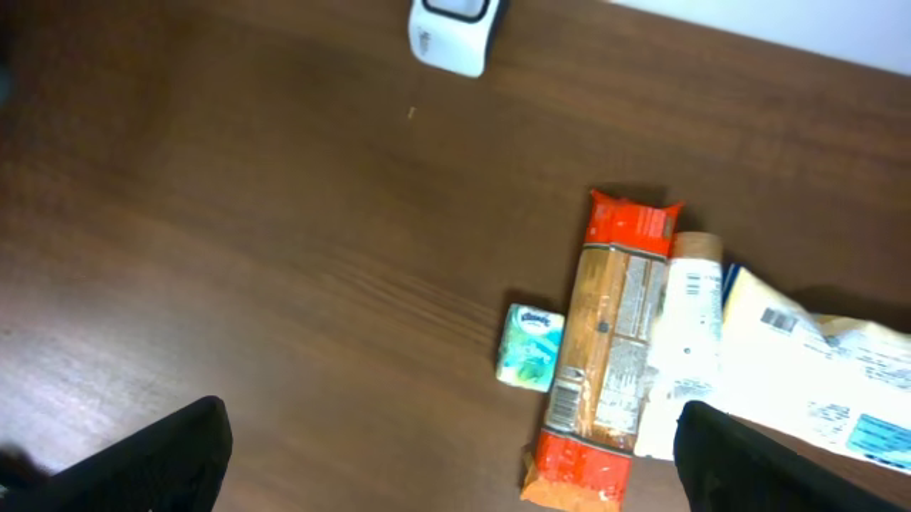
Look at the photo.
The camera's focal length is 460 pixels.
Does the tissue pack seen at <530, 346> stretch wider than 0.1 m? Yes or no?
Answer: no
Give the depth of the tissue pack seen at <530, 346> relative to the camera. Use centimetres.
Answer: approx. 44.8 cm
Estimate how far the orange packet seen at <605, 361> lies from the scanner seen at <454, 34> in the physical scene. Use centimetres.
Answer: approx. 36.6 cm
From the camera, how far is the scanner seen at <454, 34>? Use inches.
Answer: approx. 19.2 in
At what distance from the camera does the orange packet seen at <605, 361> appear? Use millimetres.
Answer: approx. 426 mm
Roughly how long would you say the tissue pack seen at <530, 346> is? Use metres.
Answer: approx. 0.077 m
